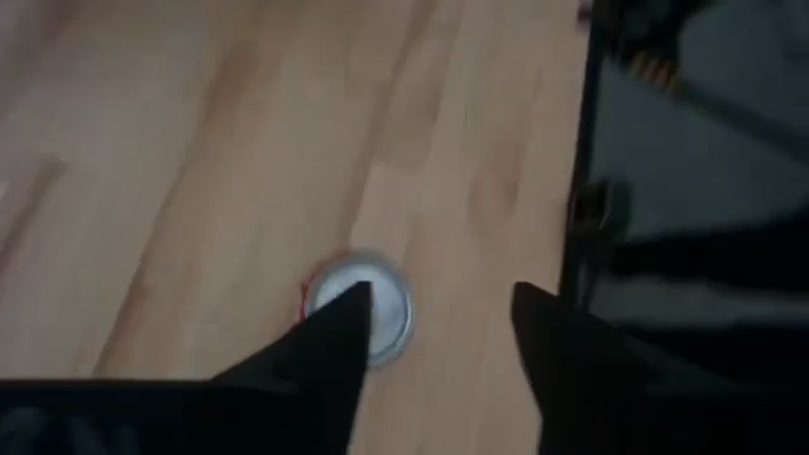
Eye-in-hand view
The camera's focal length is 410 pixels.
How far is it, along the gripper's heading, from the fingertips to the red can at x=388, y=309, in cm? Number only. 8.4
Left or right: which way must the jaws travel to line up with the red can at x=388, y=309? left
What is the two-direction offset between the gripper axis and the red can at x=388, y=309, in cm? left 2.0, down 5.2
